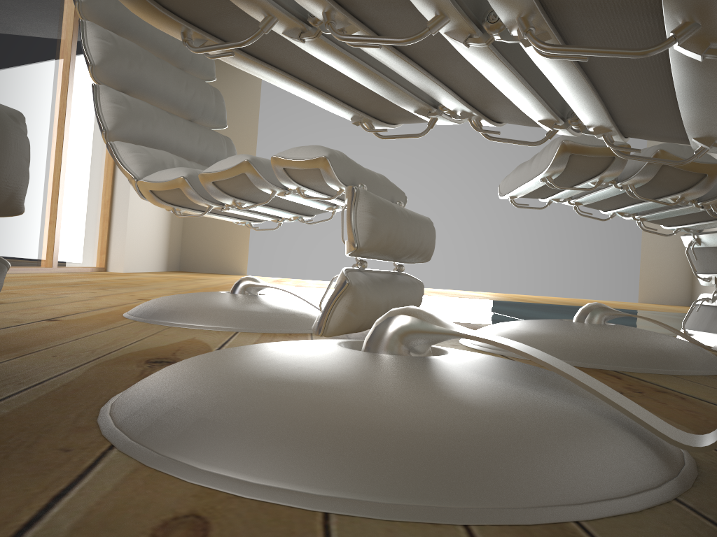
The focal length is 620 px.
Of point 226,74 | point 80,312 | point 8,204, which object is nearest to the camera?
point 8,204

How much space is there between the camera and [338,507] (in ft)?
1.19

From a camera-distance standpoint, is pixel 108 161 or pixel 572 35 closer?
pixel 572 35

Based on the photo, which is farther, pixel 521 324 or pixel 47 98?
pixel 47 98

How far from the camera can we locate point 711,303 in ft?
4.88

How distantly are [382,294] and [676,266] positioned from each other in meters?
7.10

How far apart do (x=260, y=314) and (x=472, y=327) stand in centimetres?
74

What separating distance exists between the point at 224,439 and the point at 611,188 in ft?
3.47

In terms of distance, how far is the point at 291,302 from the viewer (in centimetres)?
148

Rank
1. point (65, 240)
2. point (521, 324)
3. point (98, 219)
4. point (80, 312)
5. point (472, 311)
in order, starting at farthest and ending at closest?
point (98, 219) > point (65, 240) > point (472, 311) > point (80, 312) > point (521, 324)

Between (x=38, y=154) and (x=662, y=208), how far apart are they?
10.7ft

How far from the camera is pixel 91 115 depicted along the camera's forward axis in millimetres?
4254

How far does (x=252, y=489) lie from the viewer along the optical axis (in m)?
0.38

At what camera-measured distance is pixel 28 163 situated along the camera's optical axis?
699mm

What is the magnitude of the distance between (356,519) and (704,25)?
35cm

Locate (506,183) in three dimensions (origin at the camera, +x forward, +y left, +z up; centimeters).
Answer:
(154, -37, 16)

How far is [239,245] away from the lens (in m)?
6.91

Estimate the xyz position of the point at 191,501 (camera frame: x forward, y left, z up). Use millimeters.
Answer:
(364, 98, -148)

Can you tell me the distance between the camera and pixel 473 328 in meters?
1.77

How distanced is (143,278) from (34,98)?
1187mm

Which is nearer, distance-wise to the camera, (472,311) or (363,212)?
(363,212)

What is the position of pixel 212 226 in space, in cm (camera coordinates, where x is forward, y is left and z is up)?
(689, 162, 26)

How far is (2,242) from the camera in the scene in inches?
124
